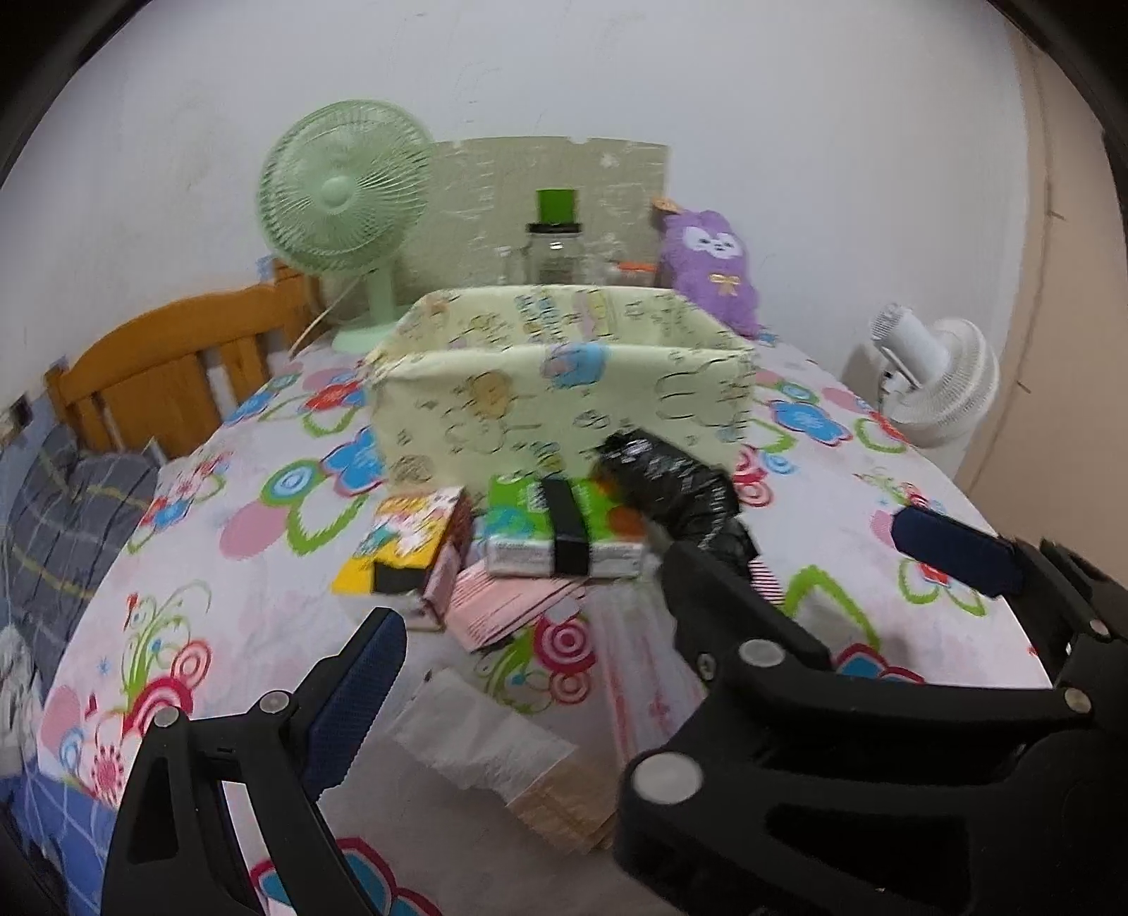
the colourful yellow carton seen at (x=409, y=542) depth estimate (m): 0.188
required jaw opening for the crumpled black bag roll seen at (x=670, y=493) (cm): 3.7
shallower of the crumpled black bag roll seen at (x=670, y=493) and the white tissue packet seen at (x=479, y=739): white tissue packet
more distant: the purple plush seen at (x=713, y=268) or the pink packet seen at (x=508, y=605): purple plush
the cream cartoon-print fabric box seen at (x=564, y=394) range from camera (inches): 7.8
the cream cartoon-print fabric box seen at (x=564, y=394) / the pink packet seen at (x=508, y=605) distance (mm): 98
